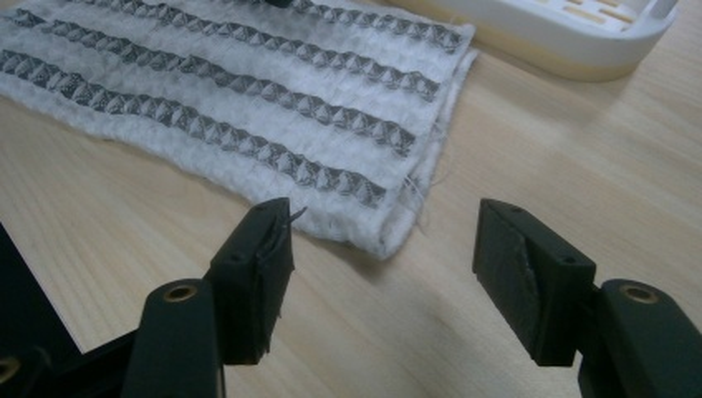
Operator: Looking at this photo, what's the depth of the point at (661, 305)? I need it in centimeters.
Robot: Approx. 6.1 centimeters.
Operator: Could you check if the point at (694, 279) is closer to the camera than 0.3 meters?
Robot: Yes.
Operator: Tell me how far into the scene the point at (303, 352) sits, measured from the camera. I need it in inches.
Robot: Approx. 4.9 inches.
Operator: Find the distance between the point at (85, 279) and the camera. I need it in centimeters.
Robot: Approx. 14.2 centimeters.
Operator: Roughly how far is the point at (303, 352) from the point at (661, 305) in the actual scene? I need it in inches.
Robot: Approx. 4.0 inches.
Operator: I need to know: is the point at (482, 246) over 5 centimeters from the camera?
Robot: Yes.
